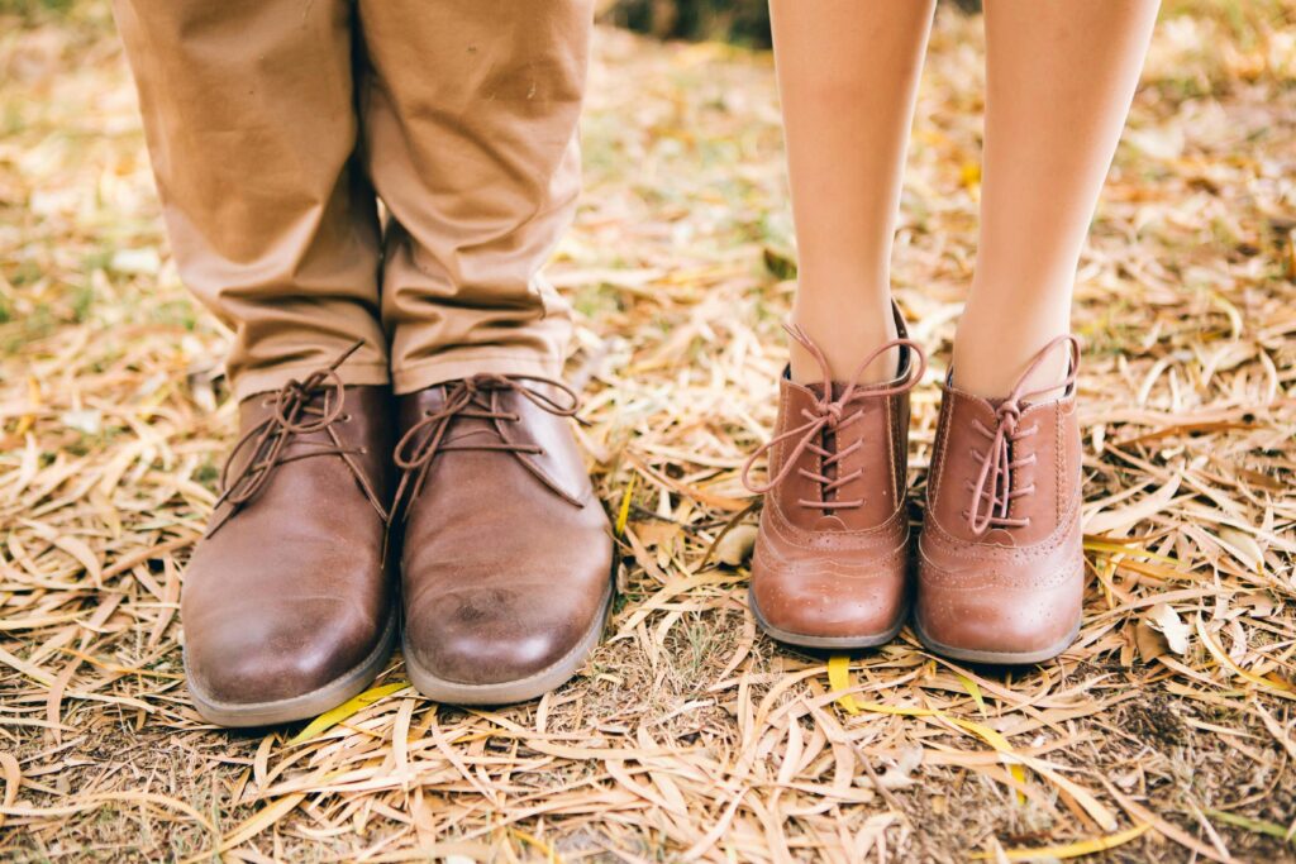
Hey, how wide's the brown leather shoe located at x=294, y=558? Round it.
It measures about 0.10 metres.
